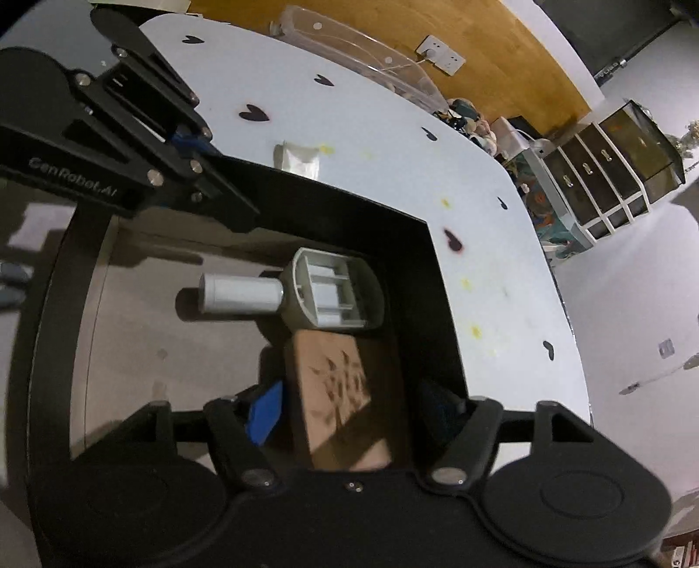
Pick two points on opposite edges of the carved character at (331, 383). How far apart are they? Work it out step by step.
Actual size ≈ 3.0 cm
Edge pixels: (317, 369), (357, 410)
Size in pixels = √((357 - 317)² + (410 - 369)²) = 57 px
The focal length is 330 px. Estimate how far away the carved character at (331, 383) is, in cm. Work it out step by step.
Depth = focal length · actual size / size in pixels = 330 · 3.0 / 57 = 17.4 cm
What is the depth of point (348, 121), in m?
0.330
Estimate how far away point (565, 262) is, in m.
1.085
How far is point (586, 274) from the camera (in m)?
1.007
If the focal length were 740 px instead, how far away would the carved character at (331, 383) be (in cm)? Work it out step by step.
Depth = focal length · actual size / size in pixels = 740 · 3.0 / 57 = 38.9 cm
